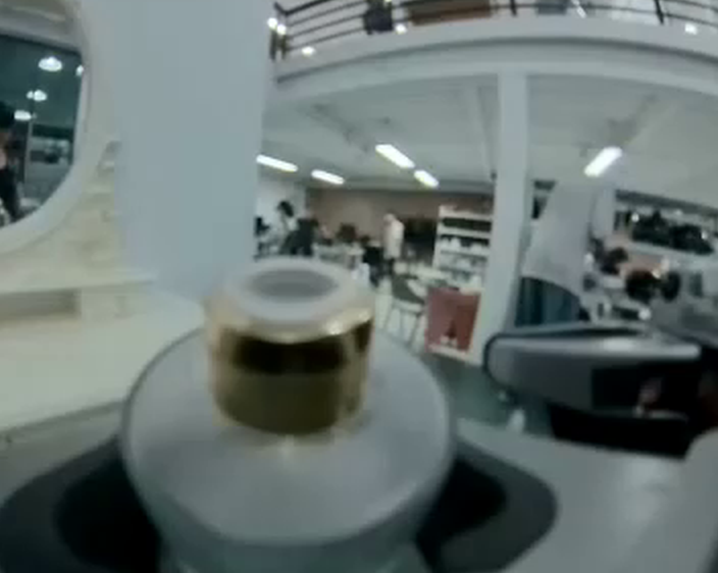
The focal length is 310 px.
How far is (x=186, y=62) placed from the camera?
2.267ft

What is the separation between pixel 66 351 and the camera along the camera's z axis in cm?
35.8

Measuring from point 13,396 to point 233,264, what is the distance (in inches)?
34.41

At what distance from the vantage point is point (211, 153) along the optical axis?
867 millimetres

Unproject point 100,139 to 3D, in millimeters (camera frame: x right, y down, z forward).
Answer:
(-575, -340, 495)

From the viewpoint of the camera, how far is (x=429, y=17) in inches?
99.66

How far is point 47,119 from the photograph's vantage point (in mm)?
403

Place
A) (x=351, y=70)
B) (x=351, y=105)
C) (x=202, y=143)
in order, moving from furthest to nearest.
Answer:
(x=351, y=105), (x=351, y=70), (x=202, y=143)

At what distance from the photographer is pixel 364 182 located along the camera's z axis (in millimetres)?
5469

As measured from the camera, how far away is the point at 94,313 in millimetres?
495

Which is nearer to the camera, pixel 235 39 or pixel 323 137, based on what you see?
pixel 235 39

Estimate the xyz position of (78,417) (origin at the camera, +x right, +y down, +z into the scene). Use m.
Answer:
(-0.330, 0.173, 0.264)

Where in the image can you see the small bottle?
(288, 437)

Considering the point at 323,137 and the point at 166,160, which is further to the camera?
the point at 323,137

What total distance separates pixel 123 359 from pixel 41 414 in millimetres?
173

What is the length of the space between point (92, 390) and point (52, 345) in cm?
17.7

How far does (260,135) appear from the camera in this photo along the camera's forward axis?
1054mm

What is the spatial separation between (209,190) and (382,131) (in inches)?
150.01
